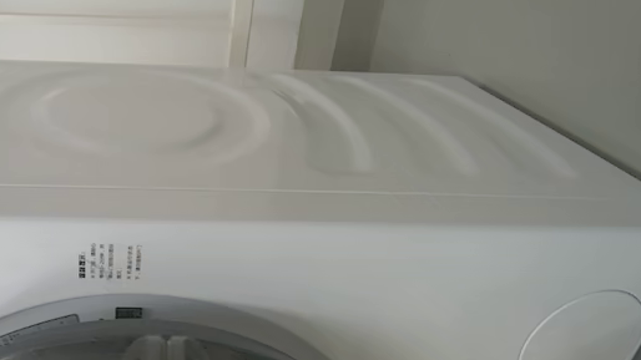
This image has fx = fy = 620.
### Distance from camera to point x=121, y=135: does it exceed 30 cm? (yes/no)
Yes.

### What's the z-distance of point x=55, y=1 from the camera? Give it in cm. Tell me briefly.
It's 103.0 cm away.

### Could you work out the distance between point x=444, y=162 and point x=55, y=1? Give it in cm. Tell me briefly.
Straight line: 79.7 cm.

